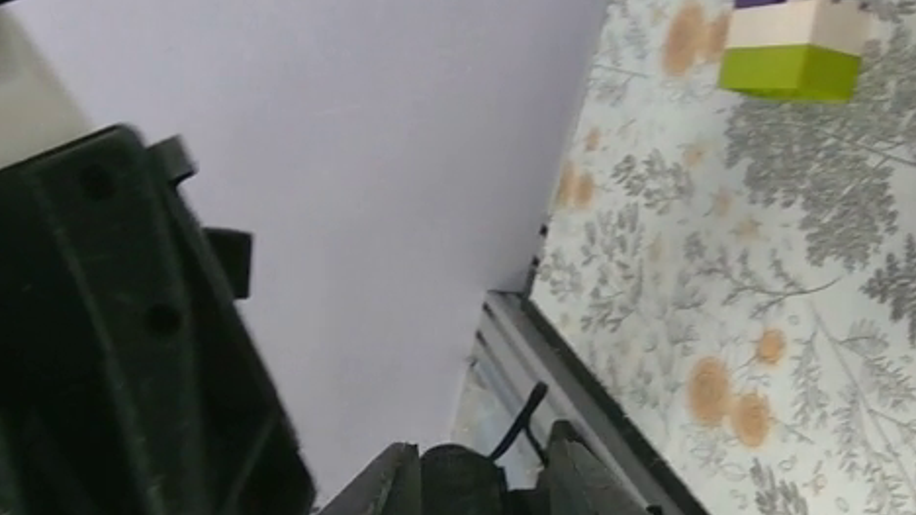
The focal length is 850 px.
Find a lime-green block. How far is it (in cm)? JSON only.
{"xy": [795, 73], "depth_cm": 37.6}
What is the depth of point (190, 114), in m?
0.657
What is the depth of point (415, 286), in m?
0.784
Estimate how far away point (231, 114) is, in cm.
66.7
